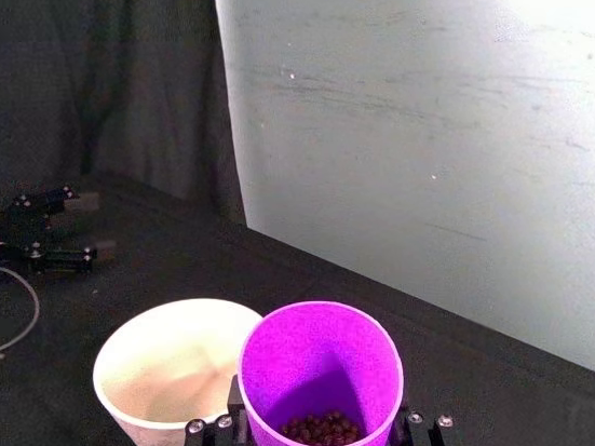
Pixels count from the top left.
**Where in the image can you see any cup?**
(320,374)

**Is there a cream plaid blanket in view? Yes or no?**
No.

